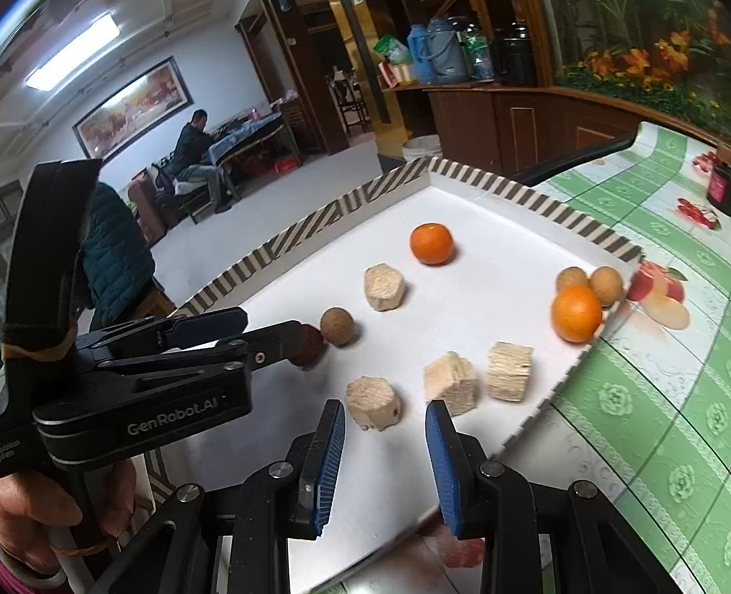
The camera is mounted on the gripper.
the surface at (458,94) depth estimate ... 46.9 inches
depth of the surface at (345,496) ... 5.3 inches
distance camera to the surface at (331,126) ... 131.0 inches
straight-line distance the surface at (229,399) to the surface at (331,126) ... 151.7 inches
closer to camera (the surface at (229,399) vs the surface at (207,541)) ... The surface at (207,541)
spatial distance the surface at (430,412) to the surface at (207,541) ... 3.3 inches
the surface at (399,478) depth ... 5.3 inches
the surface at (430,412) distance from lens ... 4.1 inches
